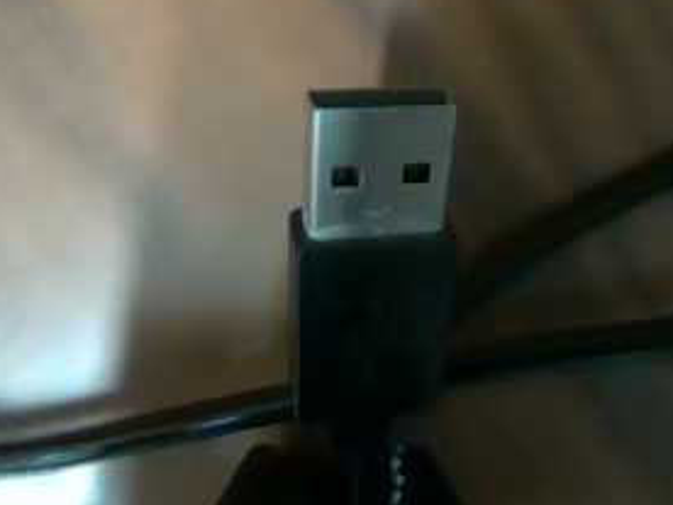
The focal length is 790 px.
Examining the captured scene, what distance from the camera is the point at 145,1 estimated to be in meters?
0.099

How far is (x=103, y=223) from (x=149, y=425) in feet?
0.087

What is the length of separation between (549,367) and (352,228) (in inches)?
1.41

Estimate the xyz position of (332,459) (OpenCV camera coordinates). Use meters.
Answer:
(0.000, 0.024, 0.094)

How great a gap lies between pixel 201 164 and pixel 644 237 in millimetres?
57

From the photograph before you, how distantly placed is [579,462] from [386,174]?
4.9cm

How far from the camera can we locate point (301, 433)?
0.101m

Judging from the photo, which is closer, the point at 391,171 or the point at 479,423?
the point at 391,171

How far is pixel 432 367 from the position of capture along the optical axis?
90 mm

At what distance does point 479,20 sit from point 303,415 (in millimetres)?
53

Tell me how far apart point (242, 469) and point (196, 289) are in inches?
0.98

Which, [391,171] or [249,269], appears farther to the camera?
[249,269]

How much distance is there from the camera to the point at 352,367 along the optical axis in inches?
3.49

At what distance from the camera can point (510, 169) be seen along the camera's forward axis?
0.100 m

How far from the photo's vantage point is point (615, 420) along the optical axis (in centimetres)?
10.3

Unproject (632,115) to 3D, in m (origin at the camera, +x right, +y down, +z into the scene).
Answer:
(0.038, -0.018, 0.100)

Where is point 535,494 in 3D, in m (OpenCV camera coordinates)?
(0.026, 0.031, 0.103)

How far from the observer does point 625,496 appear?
103 mm

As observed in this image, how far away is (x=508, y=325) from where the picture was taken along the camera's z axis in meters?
0.102

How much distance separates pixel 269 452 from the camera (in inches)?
3.62
